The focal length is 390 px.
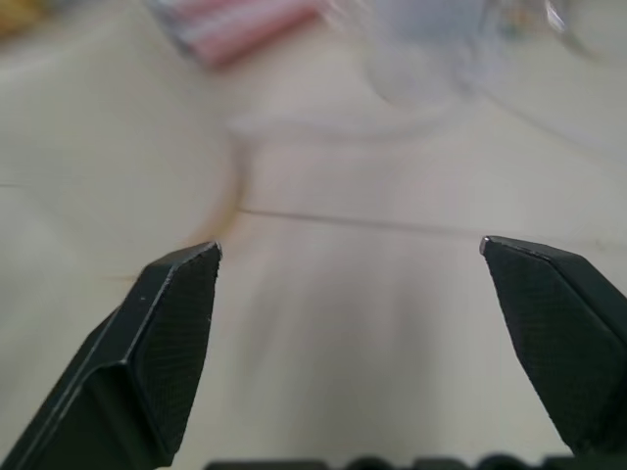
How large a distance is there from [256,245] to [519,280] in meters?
0.197

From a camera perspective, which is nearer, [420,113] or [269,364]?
[269,364]

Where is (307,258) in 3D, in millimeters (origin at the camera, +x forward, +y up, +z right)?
(248, -16, -2)

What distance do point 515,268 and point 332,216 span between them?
182mm

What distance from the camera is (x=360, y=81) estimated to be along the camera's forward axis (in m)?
0.345

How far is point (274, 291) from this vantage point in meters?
0.238

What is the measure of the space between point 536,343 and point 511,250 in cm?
2.2

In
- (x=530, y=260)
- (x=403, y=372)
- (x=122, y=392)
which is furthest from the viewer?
(x=403, y=372)

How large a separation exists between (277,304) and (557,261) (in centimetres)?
17.6

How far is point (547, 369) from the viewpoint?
0.075 metres

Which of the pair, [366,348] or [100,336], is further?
[366,348]

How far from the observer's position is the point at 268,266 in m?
0.250

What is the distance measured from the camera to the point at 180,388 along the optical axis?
0.072 metres

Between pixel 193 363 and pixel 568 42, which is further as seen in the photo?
pixel 568 42

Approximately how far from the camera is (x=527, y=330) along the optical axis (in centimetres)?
8.2

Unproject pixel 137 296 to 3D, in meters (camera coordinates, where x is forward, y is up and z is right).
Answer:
(0.069, -0.011, -0.031)

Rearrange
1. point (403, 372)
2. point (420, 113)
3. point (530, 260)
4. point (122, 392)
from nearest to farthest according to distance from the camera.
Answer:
point (122, 392), point (530, 260), point (403, 372), point (420, 113)

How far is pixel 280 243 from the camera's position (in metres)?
0.261

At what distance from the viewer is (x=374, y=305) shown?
8.58 inches

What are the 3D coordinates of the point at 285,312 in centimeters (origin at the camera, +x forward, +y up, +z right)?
(22.7, -4.6, -1.5)

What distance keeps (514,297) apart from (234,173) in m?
0.240

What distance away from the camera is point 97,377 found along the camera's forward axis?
0.183 ft
